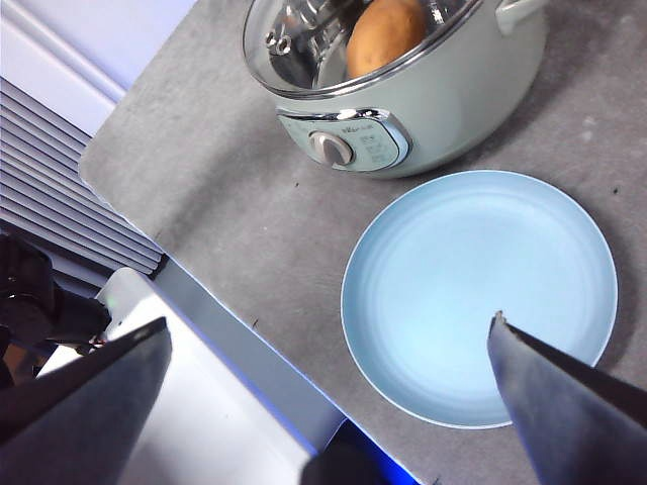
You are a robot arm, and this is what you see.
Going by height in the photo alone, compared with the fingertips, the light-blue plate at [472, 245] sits higher.
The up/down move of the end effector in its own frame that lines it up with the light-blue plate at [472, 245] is 6.5 cm down.
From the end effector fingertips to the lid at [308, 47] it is 35.2 cm.
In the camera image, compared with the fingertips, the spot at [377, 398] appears lower.
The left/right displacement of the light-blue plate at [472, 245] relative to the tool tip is 11.6 cm to the right.
